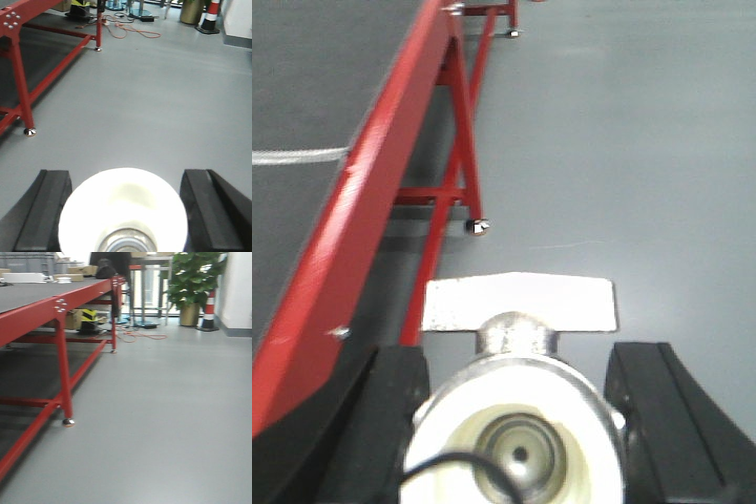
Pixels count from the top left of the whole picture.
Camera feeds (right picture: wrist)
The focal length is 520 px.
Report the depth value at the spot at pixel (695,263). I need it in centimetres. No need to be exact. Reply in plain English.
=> Approximately 152 centimetres.
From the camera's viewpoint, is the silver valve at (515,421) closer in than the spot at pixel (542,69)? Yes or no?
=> Yes.
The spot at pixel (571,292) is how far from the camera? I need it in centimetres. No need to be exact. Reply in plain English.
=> 23 centimetres, roughly.
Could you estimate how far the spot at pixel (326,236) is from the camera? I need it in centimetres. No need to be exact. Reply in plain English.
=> About 58 centimetres from the camera.
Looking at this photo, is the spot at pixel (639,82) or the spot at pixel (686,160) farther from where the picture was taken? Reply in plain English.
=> The spot at pixel (639,82) is further away.
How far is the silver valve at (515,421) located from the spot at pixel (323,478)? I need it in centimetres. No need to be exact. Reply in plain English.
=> Somewhere around 4 centimetres.
